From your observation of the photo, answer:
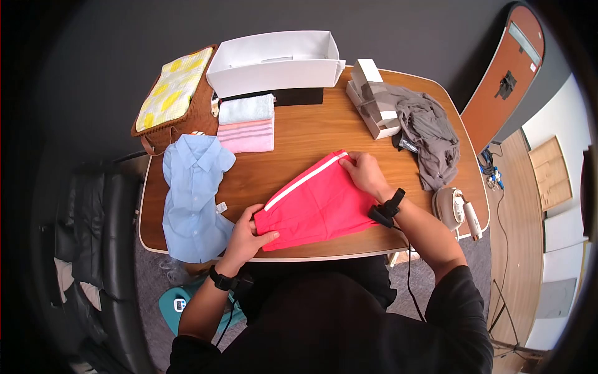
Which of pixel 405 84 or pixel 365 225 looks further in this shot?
pixel 405 84

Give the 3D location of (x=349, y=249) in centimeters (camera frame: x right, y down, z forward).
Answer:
(11.5, 14.9, 47.9)

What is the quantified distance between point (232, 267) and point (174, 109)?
0.43 metres

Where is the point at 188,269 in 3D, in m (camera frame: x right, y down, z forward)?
(-0.696, 0.454, 0.918)

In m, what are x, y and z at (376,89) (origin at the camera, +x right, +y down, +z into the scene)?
(0.217, -0.315, 0.488)

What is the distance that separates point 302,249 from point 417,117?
0.53 metres

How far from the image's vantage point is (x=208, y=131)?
1.689 feet

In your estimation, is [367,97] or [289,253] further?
[367,97]

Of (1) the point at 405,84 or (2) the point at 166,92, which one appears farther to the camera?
(1) the point at 405,84

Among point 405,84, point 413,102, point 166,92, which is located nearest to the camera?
point 166,92

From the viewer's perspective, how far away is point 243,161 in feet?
1.79

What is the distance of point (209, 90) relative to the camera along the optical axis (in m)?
0.46

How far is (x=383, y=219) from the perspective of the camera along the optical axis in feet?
1.41

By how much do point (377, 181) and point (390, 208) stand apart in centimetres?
6.7

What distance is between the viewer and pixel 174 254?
1.445 ft

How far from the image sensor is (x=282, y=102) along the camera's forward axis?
575 millimetres

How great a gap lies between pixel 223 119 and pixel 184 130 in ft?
0.47

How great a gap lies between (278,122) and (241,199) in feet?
0.88

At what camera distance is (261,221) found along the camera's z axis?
441 millimetres

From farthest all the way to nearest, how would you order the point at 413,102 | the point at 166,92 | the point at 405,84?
the point at 405,84
the point at 413,102
the point at 166,92

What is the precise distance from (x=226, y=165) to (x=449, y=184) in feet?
2.27

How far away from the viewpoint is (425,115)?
0.50 metres

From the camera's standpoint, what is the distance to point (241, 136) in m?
0.53
